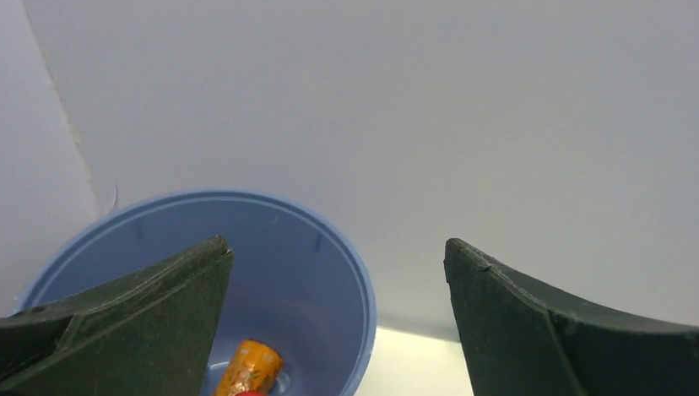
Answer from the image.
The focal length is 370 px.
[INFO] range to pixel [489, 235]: 450 millimeters
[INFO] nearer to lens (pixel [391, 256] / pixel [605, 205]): pixel [605, 205]
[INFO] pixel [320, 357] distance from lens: 362 millimeters
